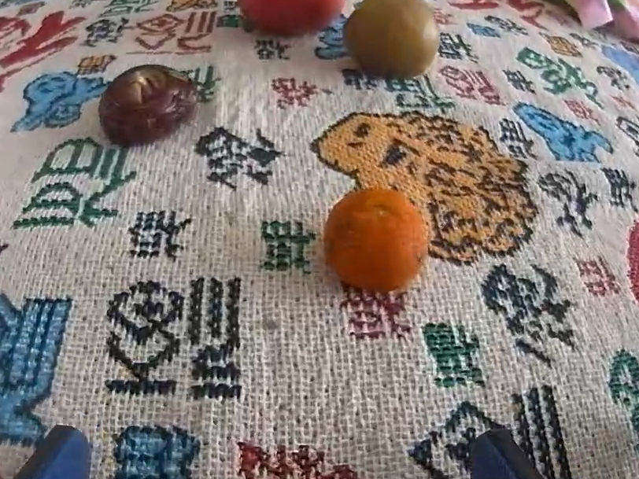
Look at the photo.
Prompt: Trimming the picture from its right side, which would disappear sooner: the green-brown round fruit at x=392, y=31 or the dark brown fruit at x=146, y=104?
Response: The green-brown round fruit.

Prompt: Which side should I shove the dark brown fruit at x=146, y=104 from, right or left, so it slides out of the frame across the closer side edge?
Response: Right.

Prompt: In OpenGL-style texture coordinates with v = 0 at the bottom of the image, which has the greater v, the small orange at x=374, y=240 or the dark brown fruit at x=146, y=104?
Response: The dark brown fruit.

